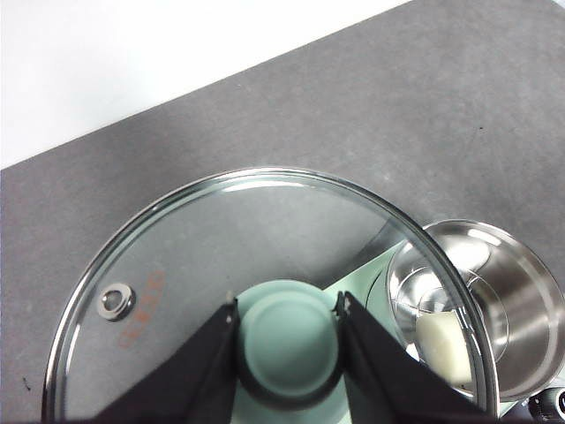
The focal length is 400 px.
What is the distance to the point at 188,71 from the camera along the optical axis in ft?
1.914

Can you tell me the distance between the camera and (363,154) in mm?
584

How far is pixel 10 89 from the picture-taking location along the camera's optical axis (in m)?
0.450

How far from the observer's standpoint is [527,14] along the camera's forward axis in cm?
75.9

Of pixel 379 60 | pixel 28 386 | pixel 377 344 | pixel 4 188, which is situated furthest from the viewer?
pixel 379 60

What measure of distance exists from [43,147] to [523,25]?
834mm

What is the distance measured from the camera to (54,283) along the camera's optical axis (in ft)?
1.537

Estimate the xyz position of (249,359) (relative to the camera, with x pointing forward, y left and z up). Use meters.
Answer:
(0.097, 0.010, -0.036)

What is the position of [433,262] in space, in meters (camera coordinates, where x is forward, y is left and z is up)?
(0.163, -0.058, -0.020)

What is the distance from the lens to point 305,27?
2.165 feet

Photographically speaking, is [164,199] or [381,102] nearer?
[164,199]

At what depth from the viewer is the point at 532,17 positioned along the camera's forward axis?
757 millimetres

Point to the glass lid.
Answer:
(177,274)

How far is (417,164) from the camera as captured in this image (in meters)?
0.581

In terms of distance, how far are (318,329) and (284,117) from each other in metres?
0.538

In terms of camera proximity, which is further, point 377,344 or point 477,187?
point 477,187

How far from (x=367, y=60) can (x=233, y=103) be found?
244 mm

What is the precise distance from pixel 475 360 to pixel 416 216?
1.340 ft
